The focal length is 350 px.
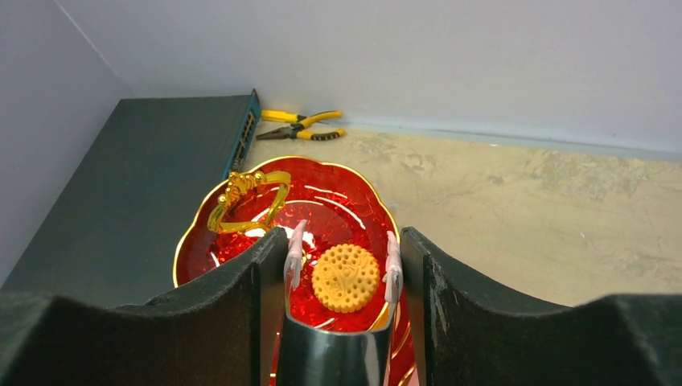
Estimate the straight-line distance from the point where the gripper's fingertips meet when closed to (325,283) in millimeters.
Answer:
102

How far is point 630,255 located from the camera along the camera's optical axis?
445 millimetres

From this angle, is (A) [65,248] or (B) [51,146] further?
(B) [51,146]

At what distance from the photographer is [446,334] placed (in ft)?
0.262

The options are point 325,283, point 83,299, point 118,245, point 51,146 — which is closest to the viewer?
point 325,283

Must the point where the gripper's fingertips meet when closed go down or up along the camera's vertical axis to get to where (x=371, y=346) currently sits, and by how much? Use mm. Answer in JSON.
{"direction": "down", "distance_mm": 35}

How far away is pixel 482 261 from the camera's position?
0.468 m

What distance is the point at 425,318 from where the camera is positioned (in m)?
0.100

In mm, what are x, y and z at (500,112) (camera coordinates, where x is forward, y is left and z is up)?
(549, -241, 137)

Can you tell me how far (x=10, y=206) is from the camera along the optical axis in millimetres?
528

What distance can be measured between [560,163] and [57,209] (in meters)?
0.804

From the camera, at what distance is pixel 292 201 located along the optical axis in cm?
27.7

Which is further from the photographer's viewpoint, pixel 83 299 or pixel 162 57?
pixel 162 57

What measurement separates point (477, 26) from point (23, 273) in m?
0.731

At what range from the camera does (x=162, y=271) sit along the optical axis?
478mm

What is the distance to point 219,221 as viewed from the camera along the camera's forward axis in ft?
0.872

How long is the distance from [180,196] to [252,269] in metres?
0.503

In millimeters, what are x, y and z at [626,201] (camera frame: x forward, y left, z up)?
(482, -390, -4)

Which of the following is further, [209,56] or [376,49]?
[209,56]

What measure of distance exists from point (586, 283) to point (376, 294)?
0.350 m

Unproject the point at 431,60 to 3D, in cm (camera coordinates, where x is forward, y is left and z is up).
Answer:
(51.0, -12.3, 20.2)

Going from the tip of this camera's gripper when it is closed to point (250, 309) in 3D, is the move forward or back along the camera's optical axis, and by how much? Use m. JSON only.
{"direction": "back", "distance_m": 0.061}

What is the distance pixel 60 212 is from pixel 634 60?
859 mm

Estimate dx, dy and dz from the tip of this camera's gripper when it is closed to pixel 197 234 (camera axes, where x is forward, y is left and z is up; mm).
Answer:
(111, 111, -11)

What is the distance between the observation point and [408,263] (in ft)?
0.416

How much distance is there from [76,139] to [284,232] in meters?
0.683

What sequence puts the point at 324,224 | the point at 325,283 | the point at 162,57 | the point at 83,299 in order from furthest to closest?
the point at 162,57 > the point at 83,299 > the point at 324,224 > the point at 325,283
